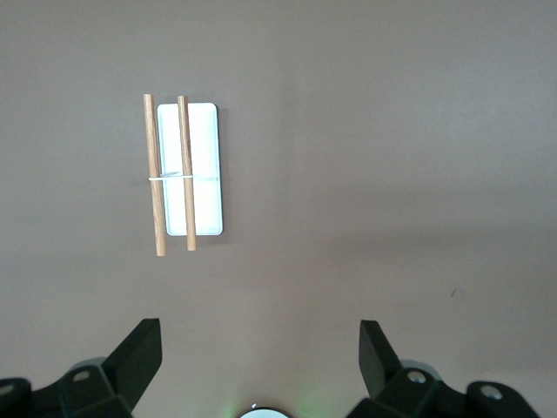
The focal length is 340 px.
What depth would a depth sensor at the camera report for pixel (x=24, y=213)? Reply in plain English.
Around 0.650 metres.

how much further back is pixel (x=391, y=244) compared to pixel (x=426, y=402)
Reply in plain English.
Depth difference is 0.547 metres.

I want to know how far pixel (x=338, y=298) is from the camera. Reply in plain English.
It's roughly 0.661 metres from the lens.

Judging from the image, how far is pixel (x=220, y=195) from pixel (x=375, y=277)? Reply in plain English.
approx 0.335 metres

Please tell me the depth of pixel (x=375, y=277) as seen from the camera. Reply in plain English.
Somewhere near 0.652 metres.

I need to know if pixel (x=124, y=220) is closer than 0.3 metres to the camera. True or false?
False

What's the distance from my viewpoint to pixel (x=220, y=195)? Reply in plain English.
Roughly 0.632 metres.

